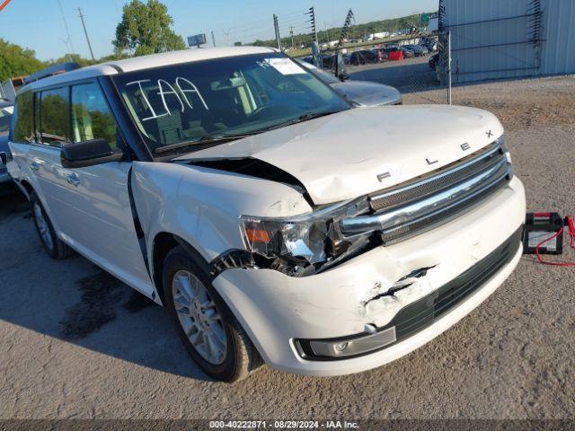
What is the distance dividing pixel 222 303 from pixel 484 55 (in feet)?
57.7

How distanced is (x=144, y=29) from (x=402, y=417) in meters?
52.0

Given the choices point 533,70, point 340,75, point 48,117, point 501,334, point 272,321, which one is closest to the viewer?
point 272,321

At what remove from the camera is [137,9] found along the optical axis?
159 ft

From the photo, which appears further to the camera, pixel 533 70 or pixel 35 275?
pixel 533 70

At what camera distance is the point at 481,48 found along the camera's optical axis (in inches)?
677

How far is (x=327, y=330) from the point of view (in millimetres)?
2229

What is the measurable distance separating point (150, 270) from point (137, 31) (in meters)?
50.9

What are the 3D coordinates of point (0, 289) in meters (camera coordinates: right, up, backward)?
(-2.80, -0.72, -4.82)

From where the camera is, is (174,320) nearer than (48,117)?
Yes

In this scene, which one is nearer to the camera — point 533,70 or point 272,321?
point 272,321

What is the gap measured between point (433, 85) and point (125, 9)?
4001 cm

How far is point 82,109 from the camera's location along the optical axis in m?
3.77

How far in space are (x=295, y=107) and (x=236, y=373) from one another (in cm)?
196

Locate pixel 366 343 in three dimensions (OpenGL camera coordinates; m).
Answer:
(0.36, -0.59, -2.29)

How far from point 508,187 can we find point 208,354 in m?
2.07

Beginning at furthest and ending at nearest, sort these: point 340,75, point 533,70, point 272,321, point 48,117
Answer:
1. point 533,70
2. point 340,75
3. point 48,117
4. point 272,321

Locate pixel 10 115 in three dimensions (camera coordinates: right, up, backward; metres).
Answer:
(-5.75, 2.08, -10.25)

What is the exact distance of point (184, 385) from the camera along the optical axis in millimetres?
2977

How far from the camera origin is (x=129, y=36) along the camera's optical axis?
49281 mm

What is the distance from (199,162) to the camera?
2809 mm

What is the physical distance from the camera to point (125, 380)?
3125 mm

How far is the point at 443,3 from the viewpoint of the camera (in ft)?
55.9
